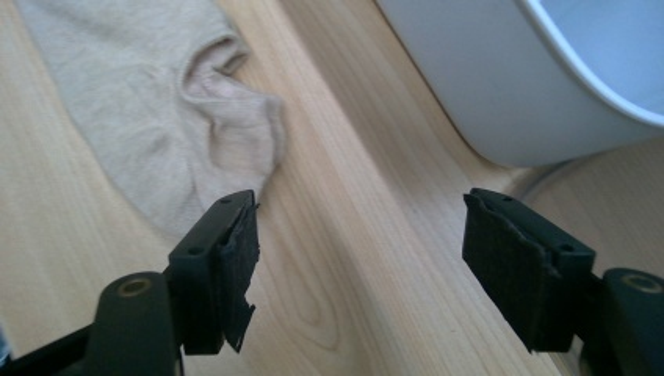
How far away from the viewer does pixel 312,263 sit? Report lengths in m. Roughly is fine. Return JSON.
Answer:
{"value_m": 0.16}
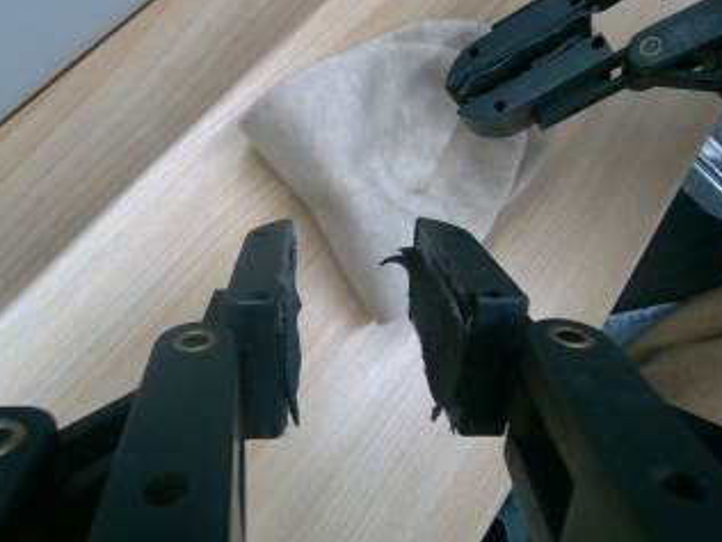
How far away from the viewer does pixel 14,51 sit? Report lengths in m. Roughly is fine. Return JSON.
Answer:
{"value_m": 0.14}
